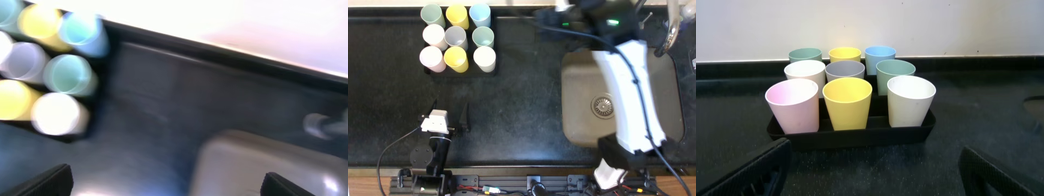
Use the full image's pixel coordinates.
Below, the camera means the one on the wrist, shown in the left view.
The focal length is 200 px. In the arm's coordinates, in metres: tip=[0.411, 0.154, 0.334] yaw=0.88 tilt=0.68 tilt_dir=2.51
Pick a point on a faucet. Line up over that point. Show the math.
Faucet: at (329, 127)
Where the gripper would land: (174, 155)
Error right in the picture ≈ 0.287 m
Error up in the picture ≈ 0.059 m
Picture right, in the arm's axes = (cos(yaw), sin(yaw)) = (cos(0.88), sin(0.88)) = (0.637, 0.771)
Picture up, in the arm's axes = (-sin(yaw), cos(yaw)) = (-0.771, 0.637)
Move = error right * picture right + error up * picture up = 0.287 * (0.637, 0.771) + 0.059 * (-0.771, 0.637) = (0.137, 0.259) m
New position = tip + move = (0.411, 0.154) + (0.137, 0.259) = (0.548, 0.413) m
Distance to move = sqrt(0.137^2 + 0.259^2) = 0.293 m
Lined up already (within 0.02 m)? 0.293 >= 0.02, so no
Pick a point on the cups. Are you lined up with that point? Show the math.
Cups: at (32, 67)
Where the gripper would land: (174, 155)
Error right in the picture ≈ -0.276 m
Error up in the picture ≈ 0.163 m
Picture right, in the arm's axes = (cos(yaw), sin(yaw)) = (cos(0.88), sin(0.88)) = (0.637, 0.771)
Picture up, in the arm's axes = (-sin(yaw), cos(yaw)) = (-0.771, 0.637)
Move = error right * picture right + error up * picture up = -0.276 * (0.637, 0.771) + 0.163 * (-0.771, 0.637) = (-0.301, -0.109) m
New position = tip + move = (0.411, 0.154) + (-0.301, -0.109) = (0.110, 0.045) m
Distance to move = sqrt((-0.301)^2 + (-0.109)^2) = 0.320 m
Lined up (within 0.02 m)? 0.320 >= 0.02, so no
